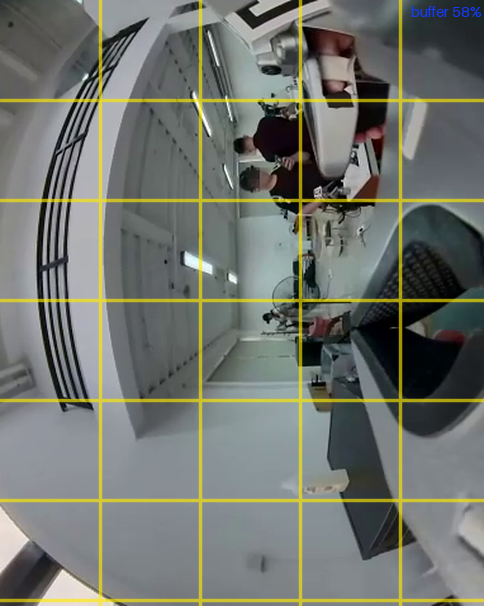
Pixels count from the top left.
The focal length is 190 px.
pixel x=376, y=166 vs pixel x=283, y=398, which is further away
pixel x=283, y=398
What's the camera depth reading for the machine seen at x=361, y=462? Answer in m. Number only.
0.42
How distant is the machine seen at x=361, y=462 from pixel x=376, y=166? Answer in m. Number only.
1.68
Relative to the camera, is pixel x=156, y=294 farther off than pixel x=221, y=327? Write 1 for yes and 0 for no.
0
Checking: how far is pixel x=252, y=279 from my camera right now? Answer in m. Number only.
5.23
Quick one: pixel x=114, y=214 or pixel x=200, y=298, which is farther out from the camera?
pixel x=200, y=298
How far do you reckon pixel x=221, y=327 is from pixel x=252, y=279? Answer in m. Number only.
1.55
